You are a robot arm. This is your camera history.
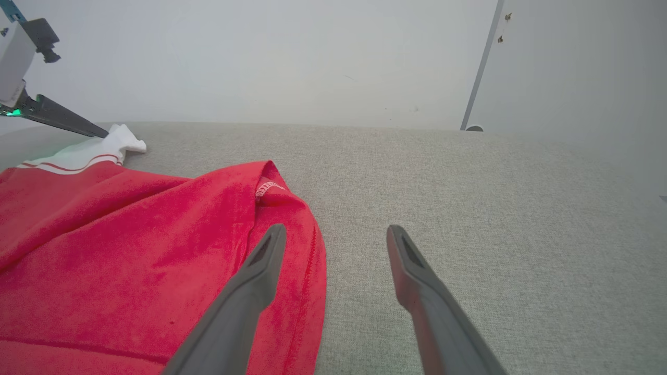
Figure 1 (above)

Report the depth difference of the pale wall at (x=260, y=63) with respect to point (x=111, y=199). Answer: It's 32.7cm deeper.
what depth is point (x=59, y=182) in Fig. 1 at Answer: It's roughly 26.3cm from the lens.
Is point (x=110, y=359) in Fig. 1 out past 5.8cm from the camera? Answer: yes
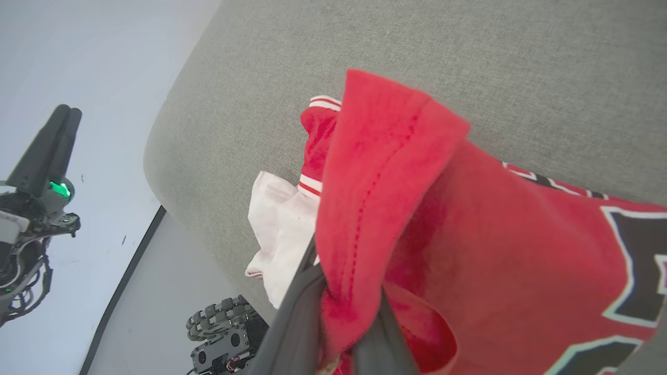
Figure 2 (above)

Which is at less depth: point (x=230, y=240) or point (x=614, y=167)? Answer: Point (x=614, y=167), it seems.
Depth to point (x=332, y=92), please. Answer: Point (x=332, y=92) sits about 24.9cm away.
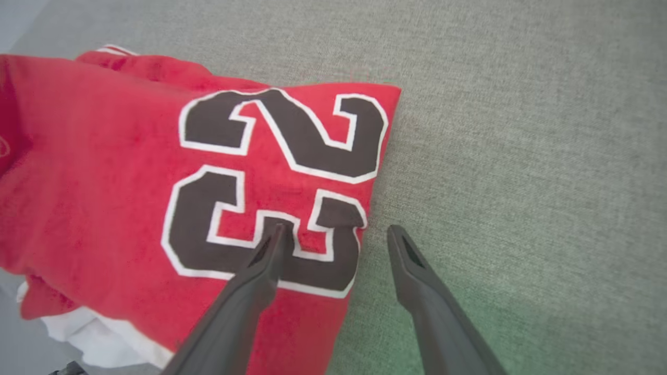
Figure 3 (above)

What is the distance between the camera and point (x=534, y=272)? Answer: Roughly 10.2cm.
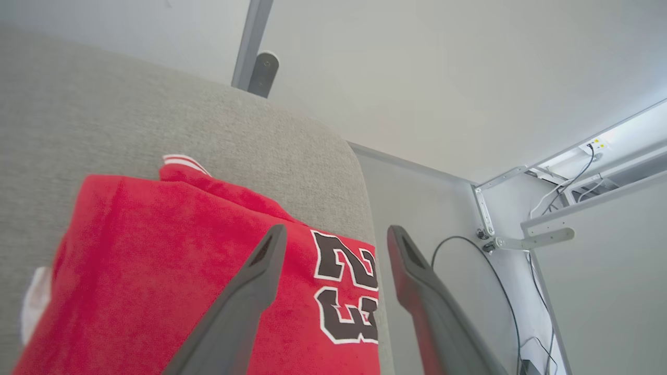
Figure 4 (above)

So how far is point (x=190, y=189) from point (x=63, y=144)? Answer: It's about 10.5cm.
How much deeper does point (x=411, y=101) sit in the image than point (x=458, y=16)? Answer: About 18.5cm further away.
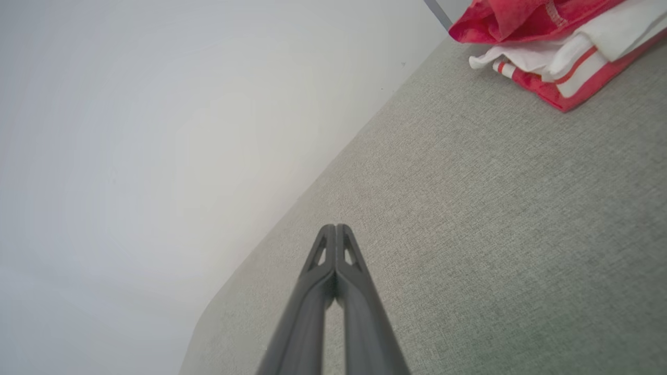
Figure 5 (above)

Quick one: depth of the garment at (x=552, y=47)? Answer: Around 17.0cm.
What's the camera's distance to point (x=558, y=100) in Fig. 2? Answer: 16.1cm, roughly.
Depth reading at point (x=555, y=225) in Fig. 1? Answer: Roughly 22.0cm.
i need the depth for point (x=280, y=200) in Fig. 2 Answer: The depth is 20.7cm.
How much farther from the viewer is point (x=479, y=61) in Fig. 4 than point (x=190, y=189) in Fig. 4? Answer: Approximately 43.0cm.
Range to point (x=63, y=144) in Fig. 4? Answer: Point (x=63, y=144) in Fig. 4 sits about 18.3cm away.
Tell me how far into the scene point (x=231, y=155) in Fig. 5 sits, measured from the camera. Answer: Looks like 57.1cm.
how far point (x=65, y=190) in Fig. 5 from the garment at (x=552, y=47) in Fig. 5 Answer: 84.3cm
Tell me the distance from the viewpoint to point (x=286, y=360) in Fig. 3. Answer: I'd say 9.4cm.
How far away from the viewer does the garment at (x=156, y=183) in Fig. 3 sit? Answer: It's about 10.1cm away.
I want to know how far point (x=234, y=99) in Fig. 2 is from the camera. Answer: It's about 32.6cm away.
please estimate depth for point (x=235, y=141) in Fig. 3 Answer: The depth is 9.9cm.
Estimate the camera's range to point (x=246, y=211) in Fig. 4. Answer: Looks like 19.9cm.
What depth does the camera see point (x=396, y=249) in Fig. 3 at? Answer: Around 9.2cm.
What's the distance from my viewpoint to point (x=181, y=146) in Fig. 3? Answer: It's about 10.0cm away.
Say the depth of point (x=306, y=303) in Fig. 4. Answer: Around 19.8cm.
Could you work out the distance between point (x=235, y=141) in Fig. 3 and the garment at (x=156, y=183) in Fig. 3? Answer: They're about 3.6cm apart.
